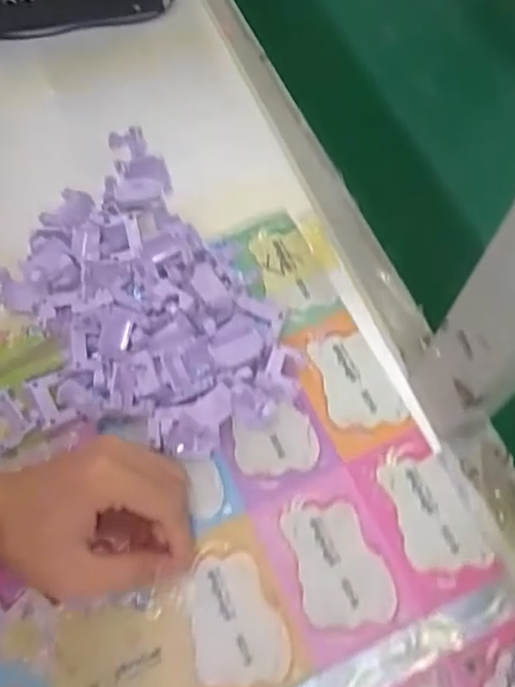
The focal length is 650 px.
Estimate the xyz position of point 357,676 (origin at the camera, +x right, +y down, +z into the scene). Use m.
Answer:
(0.052, 0.174, 0.376)

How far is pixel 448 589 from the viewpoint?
393mm

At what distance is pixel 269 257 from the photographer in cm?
47.2

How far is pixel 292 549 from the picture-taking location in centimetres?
40.3

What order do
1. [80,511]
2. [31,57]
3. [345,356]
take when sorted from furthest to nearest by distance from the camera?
[31,57] → [345,356] → [80,511]

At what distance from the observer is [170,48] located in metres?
0.597

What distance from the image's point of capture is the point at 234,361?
0.419 meters

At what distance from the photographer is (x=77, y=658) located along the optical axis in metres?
0.379

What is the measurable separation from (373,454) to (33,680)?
228mm

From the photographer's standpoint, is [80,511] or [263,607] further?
[263,607]

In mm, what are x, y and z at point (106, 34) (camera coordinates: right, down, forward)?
(-144, -294, 587)

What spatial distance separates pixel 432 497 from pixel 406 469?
0.83 inches

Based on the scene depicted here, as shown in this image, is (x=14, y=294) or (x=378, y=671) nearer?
(x=378, y=671)

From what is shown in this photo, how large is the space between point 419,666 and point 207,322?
0.225 metres

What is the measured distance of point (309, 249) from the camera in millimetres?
474

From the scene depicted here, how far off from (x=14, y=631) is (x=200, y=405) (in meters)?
0.160

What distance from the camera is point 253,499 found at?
41.4cm

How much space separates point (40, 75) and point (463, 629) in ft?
1.831

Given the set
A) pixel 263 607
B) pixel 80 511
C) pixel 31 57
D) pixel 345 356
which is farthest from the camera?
pixel 31 57

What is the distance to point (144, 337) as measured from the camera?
1.443 feet

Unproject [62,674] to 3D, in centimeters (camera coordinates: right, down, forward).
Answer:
(-10.6, 17.7, 37.6)

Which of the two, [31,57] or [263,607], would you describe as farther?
[31,57]

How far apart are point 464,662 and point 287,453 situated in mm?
143
